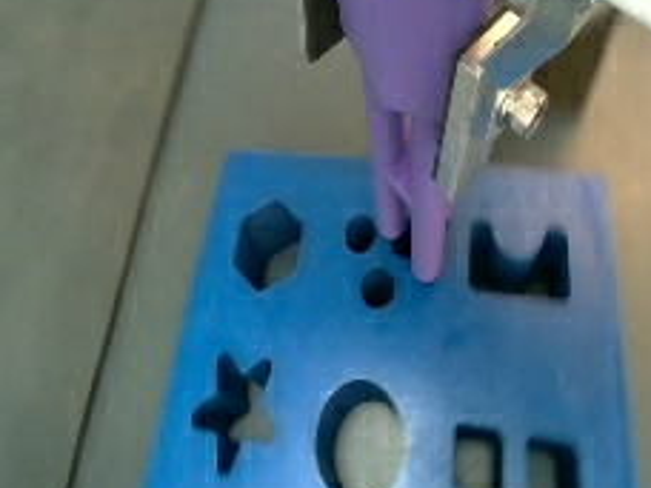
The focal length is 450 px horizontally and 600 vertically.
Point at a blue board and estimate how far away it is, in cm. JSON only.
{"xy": [515, 349], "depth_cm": 22.0}
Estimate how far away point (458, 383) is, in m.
0.219
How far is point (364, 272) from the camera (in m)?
0.247
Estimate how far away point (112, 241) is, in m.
0.322
